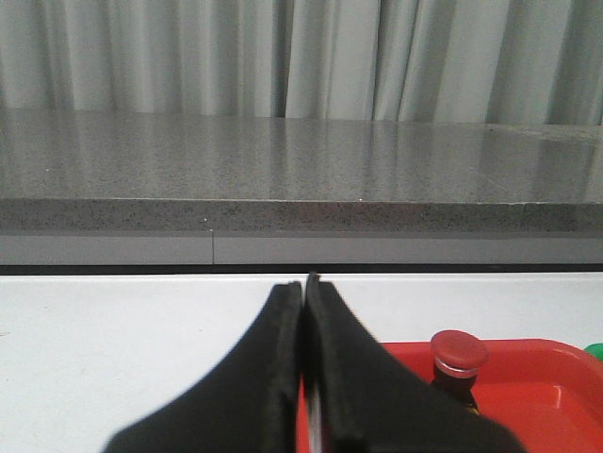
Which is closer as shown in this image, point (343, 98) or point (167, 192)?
point (167, 192)

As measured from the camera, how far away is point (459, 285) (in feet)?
1.861

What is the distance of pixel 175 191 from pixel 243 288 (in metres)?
0.144

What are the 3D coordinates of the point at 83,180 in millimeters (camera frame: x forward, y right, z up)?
(589, -277, 31)

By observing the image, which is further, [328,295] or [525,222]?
[525,222]

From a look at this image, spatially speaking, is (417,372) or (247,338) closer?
(247,338)

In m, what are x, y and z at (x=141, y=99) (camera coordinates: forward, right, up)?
(1.048, -0.362, 0.239)

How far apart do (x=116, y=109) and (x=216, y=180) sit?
0.599 metres

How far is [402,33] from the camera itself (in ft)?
3.334

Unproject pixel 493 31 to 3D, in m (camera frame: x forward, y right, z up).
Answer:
(1.016, 0.416, 0.378)

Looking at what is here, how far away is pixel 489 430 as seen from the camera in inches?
2.38

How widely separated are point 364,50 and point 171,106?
1.506 ft

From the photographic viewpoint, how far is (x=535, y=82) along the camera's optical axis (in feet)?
3.470

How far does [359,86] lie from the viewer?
3.441 feet

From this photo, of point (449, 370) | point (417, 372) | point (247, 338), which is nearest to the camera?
point (247, 338)

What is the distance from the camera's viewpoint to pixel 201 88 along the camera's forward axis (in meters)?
1.056

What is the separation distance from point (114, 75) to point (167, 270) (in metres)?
0.659

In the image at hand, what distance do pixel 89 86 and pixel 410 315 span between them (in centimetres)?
90.3

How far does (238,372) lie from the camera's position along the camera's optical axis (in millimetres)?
77

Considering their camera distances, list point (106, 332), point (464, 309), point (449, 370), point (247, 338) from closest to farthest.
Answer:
point (247, 338) → point (449, 370) → point (106, 332) → point (464, 309)

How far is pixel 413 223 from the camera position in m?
0.571

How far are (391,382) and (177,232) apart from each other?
506 mm

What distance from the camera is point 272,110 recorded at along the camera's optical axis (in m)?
1.075
